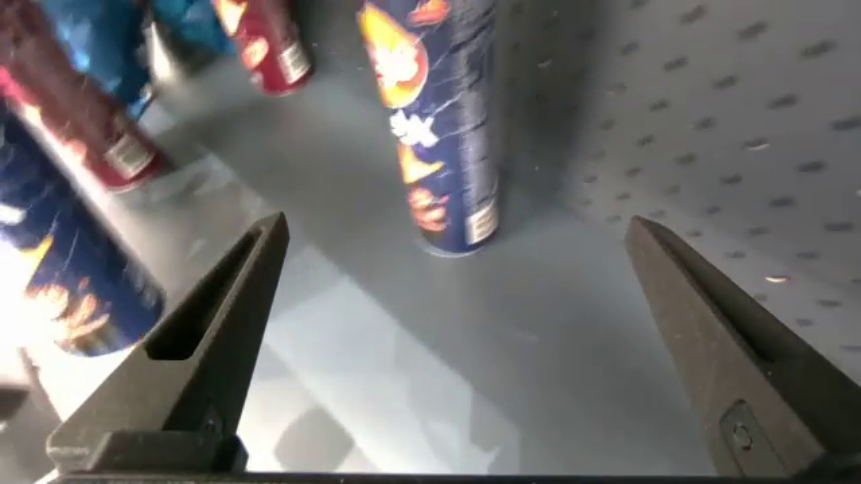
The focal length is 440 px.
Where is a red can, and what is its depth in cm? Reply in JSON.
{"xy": [261, 28], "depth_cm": 41.2}
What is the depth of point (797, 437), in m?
0.065
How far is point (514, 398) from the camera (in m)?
0.274
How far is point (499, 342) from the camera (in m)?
0.294
